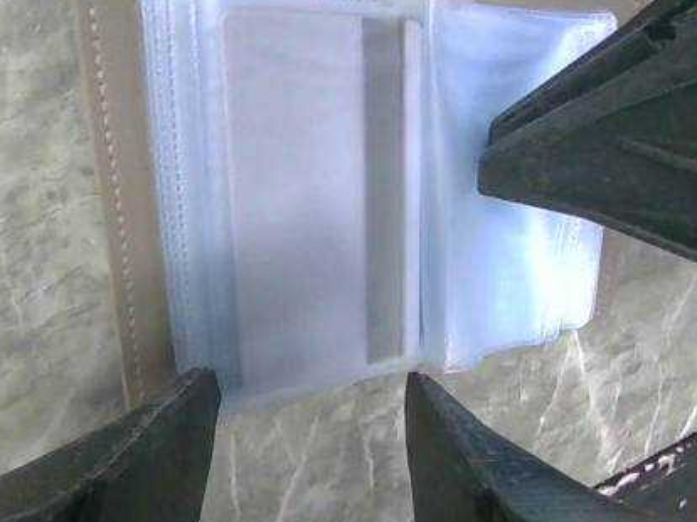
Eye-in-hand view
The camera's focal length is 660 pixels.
* **the spot at (164, 209) camera range:** 6.0 inches
* **direct distance the spot at (27, 292)–the spot at (593, 74):** 5.5 inches
* **viewer distance to the spot at (125, 391):** 6.2 inches
* **the spot at (27, 292) camera depth:** 5.7 inches
* **the spot at (324, 42) camera distance:** 6.0 inches
* **point-to-point distance the spot at (298, 218)–the spot at (125, 391):** 2.4 inches
* **depth of the spot at (482, 81):** 7.0 inches
